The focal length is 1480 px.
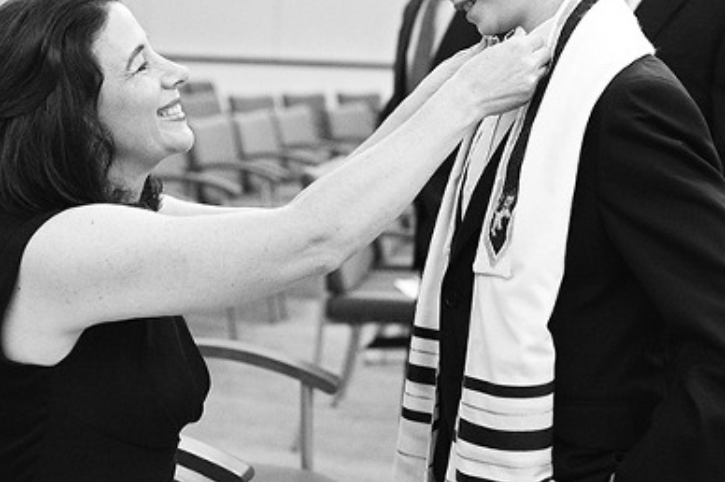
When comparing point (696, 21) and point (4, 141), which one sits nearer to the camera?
point (4, 141)

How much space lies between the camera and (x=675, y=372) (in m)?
1.51

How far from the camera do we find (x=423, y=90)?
189 centimetres

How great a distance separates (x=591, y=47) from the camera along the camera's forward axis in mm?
1525

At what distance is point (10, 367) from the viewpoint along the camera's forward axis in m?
1.59

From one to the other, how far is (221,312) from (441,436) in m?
4.60

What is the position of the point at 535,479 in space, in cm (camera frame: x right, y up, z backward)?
(17, -24, -152)

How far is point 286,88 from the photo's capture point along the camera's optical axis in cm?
1138

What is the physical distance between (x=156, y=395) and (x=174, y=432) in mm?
66

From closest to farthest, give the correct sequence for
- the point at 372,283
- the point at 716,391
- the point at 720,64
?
the point at 716,391, the point at 720,64, the point at 372,283

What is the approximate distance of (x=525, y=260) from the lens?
4.88 ft

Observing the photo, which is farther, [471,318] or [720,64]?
[720,64]

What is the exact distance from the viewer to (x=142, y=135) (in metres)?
1.71

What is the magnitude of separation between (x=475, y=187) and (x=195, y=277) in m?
0.32

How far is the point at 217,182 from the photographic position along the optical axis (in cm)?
568

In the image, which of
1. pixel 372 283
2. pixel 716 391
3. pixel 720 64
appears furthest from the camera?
pixel 372 283

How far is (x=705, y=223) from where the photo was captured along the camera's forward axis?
1.49 metres

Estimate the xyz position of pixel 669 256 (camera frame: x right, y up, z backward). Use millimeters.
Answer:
(301, -15, -1491)

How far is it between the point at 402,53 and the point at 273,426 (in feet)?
4.82

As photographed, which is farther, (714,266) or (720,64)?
(720,64)

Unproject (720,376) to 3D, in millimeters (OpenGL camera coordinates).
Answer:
(345, -130, -1477)

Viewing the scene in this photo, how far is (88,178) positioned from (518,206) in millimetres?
501

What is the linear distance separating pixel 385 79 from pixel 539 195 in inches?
384
